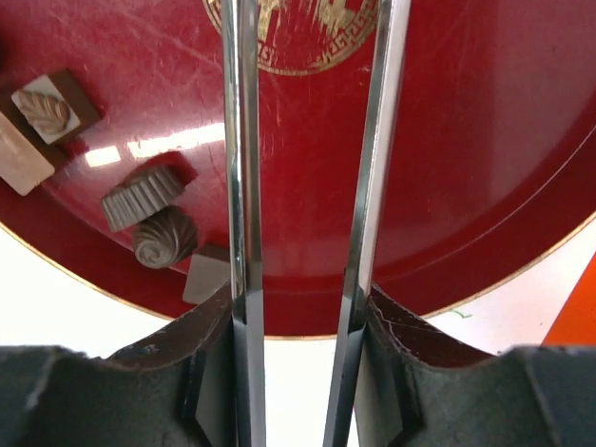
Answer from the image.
Between the point at (379, 362) and the point at (155, 109), the greater distance from the camera belongs to the point at (155, 109).
A string stretched from the point at (432, 217) to the point at (351, 164) would measure 4.7 centimetres.
The distance of the point at (288, 152) from the point at (379, 362) is about 11.9 centimetres.
As far as I can tell, the point at (432, 217) is 19.2 centimetres from the camera.
In the real scene, the point at (545, 266) and the point at (155, 109) are separated by 20.1 centimetres, point to point.
